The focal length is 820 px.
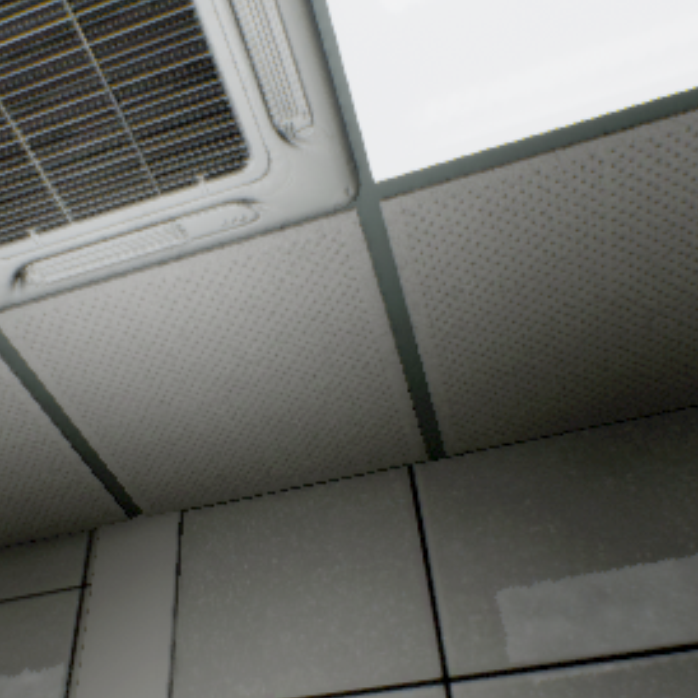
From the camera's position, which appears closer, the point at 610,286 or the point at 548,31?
the point at 548,31

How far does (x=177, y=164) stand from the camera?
1691 millimetres

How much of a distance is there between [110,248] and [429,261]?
0.74m

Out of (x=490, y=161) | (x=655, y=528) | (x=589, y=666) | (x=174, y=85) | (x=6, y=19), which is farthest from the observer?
(x=655, y=528)

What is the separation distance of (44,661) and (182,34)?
1858 millimetres

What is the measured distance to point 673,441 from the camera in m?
2.41

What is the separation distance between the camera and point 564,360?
2281mm

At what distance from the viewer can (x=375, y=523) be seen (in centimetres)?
244

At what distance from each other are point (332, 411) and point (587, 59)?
42.8 inches

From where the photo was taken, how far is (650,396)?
241 cm

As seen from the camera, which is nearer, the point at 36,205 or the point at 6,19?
the point at 6,19

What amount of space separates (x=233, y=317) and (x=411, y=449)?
0.75 metres

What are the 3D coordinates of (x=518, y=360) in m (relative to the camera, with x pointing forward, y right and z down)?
(2.26, 0.43, 0.04)

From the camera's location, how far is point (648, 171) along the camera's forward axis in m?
1.90

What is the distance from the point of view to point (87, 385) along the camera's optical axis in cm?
218

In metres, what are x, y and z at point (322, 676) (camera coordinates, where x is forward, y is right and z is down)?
(2.13, -0.08, 0.89)

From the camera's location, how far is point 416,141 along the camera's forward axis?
1.78 metres

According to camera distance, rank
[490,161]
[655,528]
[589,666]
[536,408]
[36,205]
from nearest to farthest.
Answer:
[36,205] → [490,161] → [589,666] → [655,528] → [536,408]

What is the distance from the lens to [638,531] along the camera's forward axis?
2.24 metres

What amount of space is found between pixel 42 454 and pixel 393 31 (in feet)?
5.08

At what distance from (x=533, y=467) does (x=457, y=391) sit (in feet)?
1.17

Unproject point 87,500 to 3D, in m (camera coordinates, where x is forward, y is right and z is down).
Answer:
(2.54, -0.86, 0.50)
